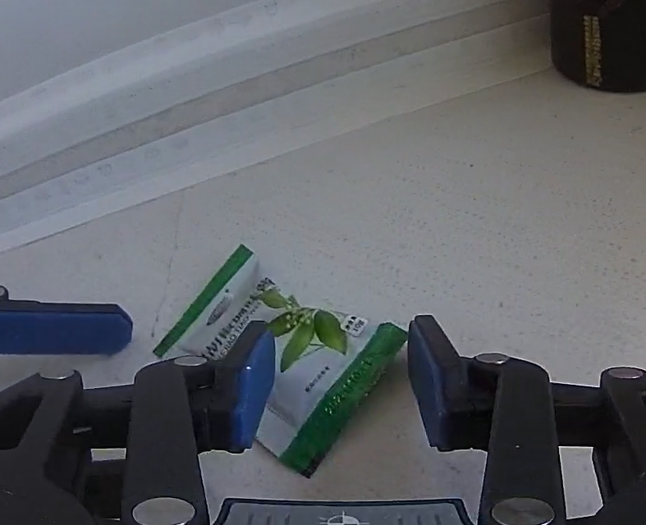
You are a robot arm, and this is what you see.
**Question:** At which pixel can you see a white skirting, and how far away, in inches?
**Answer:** (179, 130), 9.0 in

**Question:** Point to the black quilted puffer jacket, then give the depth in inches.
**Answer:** no black quilted puffer jacket visible

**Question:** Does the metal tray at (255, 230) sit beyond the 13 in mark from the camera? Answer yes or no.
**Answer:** can't see any metal tray

